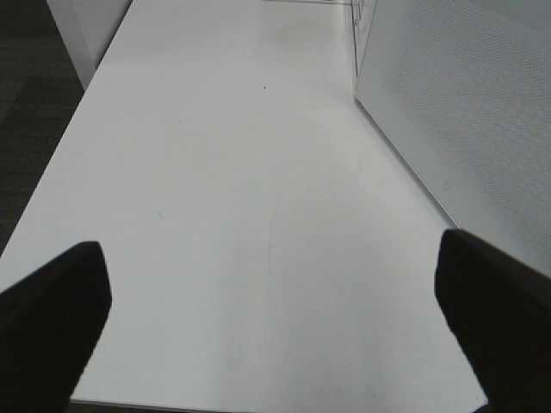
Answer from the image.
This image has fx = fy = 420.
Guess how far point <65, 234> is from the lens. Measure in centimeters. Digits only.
41.6

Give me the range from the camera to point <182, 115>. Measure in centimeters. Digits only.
52.6

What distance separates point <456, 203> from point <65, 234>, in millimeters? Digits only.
379

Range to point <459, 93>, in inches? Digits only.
14.4

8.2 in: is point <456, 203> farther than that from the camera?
yes

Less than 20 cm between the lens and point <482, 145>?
no

